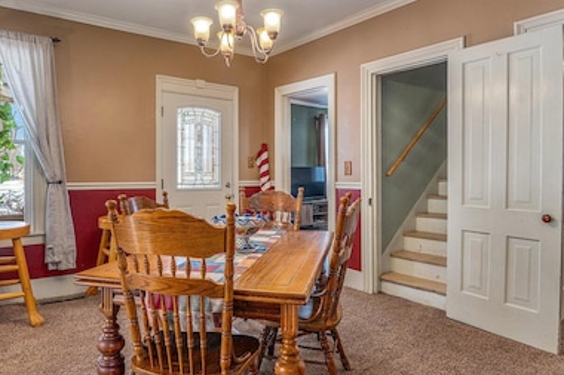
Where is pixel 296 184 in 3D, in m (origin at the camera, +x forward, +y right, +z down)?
(7.98, 0.24, -0.06)

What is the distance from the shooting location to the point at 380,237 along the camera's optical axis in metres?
4.13

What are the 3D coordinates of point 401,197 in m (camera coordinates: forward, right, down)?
(4.42, 1.24, 0.11)

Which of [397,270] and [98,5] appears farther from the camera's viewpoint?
[397,270]

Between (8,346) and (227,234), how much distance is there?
2.33 meters

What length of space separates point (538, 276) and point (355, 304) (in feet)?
4.63

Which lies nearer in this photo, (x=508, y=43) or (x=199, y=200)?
(x=508, y=43)

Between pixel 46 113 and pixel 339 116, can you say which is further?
pixel 339 116

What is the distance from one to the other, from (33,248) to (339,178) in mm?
3037

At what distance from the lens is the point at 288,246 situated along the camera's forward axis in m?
2.27

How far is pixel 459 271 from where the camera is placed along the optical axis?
331 centimetres

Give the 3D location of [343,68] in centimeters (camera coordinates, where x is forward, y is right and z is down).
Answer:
(426, 61, -123)

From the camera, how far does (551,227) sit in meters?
2.78

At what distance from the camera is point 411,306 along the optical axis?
3.69 meters

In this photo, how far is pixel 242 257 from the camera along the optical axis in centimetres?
199

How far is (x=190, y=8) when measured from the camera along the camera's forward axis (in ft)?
12.1

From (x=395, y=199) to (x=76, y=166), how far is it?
3219 millimetres

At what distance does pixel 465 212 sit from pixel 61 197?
3.44 m

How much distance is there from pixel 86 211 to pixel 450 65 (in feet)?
11.4

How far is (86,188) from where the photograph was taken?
3830mm

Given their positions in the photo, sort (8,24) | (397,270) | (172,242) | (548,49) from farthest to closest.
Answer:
(397,270) > (8,24) > (548,49) > (172,242)

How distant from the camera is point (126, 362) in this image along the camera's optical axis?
243 cm

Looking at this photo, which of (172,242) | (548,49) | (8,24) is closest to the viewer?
(172,242)
